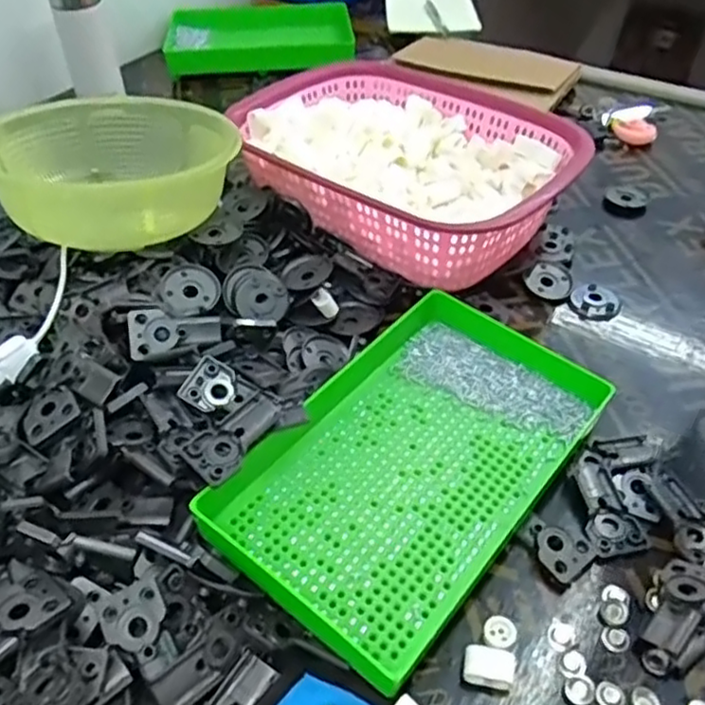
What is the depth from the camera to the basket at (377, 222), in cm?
64.7
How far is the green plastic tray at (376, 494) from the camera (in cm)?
44.3
